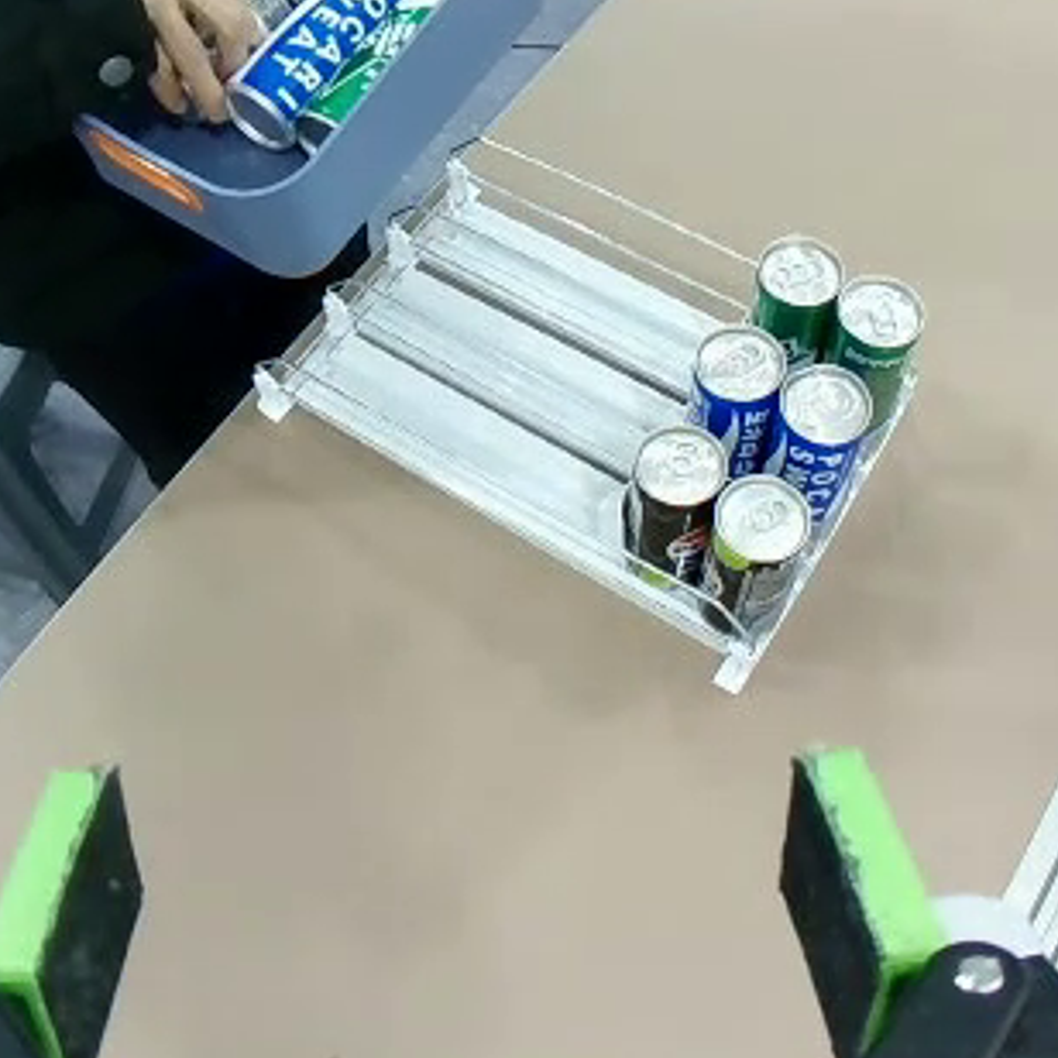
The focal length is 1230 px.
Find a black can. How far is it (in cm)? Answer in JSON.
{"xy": [674, 489], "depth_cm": 65.6}
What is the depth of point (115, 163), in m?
0.681
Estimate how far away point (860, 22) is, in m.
1.012
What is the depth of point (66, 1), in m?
0.623
